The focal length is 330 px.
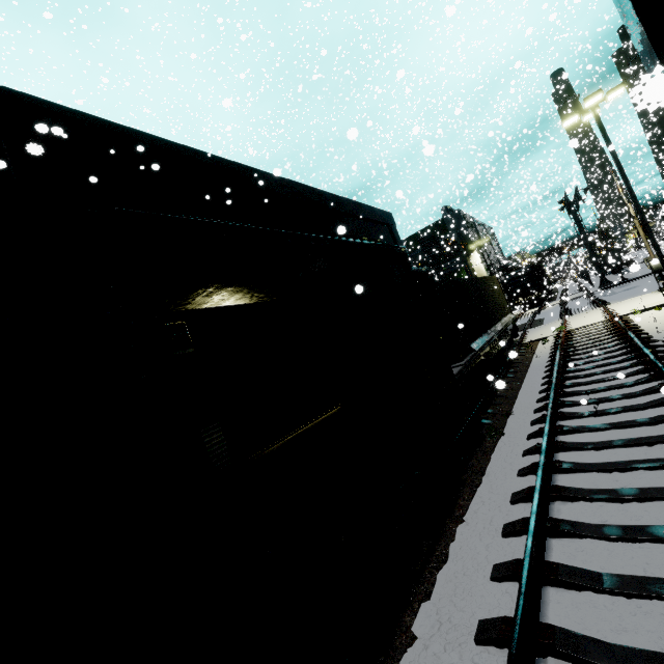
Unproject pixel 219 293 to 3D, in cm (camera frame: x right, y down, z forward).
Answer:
(-213, -74, 629)

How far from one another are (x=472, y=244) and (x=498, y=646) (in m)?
43.5

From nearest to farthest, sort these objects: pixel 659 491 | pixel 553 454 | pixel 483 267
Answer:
pixel 659 491 → pixel 553 454 → pixel 483 267

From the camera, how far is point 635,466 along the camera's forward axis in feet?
15.3

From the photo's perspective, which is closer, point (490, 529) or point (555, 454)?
point (490, 529)

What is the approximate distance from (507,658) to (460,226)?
45418mm

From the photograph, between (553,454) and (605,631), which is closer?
(605,631)

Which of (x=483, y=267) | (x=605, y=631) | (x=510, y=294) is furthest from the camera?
(x=510, y=294)

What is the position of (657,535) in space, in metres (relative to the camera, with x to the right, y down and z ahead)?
(3.38, 2.12, 3.45)

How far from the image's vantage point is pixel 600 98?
49.5ft

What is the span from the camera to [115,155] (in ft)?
28.7

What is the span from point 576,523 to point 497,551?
0.98 m

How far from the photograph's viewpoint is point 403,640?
3.53 metres

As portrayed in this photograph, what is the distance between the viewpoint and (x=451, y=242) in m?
26.2

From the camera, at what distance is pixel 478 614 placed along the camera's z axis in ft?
11.2

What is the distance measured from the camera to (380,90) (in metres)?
12.3

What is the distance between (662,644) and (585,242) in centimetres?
3936

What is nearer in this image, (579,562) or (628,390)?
(579,562)

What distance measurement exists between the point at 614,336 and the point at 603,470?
9982 millimetres

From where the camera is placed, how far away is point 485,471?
640 cm

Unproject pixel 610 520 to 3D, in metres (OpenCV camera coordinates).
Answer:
(3.31, 2.24, 3.95)

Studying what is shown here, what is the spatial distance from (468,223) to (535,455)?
4559cm

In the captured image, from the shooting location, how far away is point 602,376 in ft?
29.1
